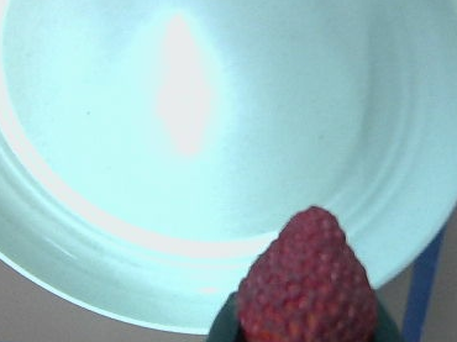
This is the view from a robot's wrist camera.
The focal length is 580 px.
In this wrist-camera image, is the strawberry seen at (305,298) farther from the camera than the plate seen at (132,75) or closer to it?
closer
Are the parallel jaws to the left of the plate seen at (132,75)? Return a boolean.
false
Ignoring left and right, is the strawberry seen at (305,298) up or down from the plate seen at (132,75) in the picture?
down
